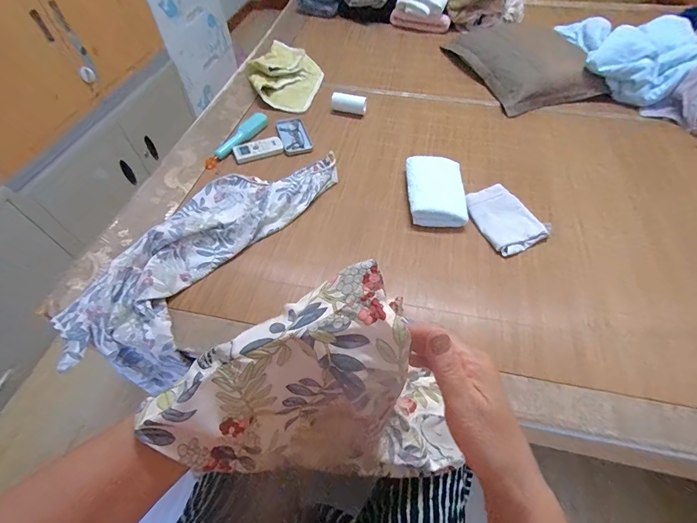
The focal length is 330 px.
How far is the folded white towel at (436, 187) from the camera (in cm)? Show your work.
Opposite edges: (436, 156), (436, 228)
Actual span ≈ 16.1 cm
Span in pixels = 228 − 156 = 72 px
Depth = focal length × actual span ÷ span in pixels = 330 × 16.1 ÷ 72 = 73.8 cm
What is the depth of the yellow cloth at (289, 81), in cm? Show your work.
Opposite edges: (257, 57), (305, 111)
Actual span ≈ 23.1 cm
Span in pixels = √((305 − 257)² + (111 − 57)²) = 72 px
Depth = focal length × actual span ÷ span in pixels = 330 × 23.1 ÷ 72 = 105.9 cm
